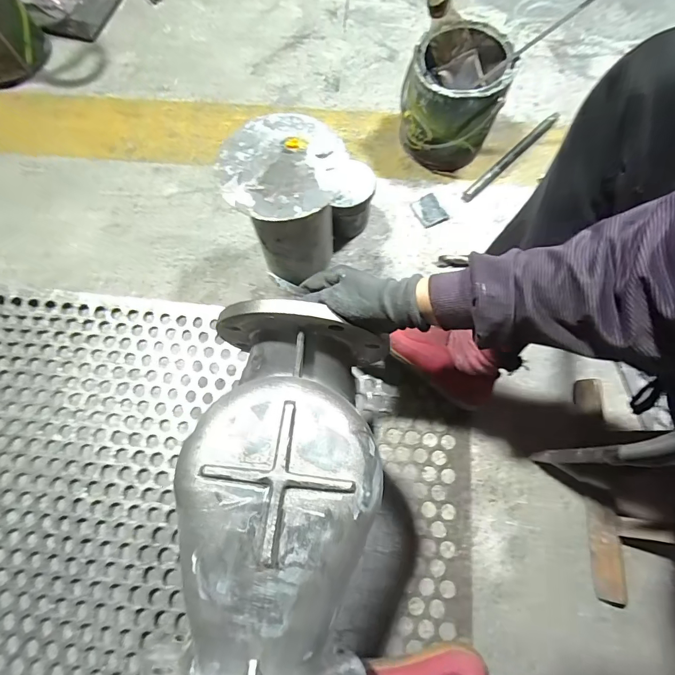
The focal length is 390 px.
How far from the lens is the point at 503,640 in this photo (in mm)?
498

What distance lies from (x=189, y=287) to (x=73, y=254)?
0.692 ft

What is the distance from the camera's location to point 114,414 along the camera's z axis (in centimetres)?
58.8

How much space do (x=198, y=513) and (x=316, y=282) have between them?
25.3 cm

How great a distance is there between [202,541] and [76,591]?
332 mm

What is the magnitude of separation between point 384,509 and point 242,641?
0.260 metres

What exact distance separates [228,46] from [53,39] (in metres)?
0.362

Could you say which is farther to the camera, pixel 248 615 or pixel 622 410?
pixel 622 410

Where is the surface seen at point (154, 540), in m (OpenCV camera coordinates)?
(-0.247, 0.273, 0.531)

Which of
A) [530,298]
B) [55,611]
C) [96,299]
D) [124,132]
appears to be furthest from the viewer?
[124,132]

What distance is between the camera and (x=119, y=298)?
2.114ft

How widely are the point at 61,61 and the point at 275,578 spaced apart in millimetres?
1022

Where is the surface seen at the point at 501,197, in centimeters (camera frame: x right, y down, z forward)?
(29.2, -24.9, 70.1)

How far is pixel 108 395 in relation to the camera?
1.956 ft

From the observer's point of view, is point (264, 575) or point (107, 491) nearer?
point (264, 575)

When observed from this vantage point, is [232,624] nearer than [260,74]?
Yes

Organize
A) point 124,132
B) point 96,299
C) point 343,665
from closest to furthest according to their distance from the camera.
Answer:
point 343,665
point 96,299
point 124,132

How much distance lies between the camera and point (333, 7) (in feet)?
2.737

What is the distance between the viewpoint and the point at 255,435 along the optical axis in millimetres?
360

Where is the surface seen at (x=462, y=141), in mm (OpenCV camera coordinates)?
(213, -333, 668)

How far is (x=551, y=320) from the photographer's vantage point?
32.5 cm

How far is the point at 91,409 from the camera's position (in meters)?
0.591

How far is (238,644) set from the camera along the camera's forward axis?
1.090 ft
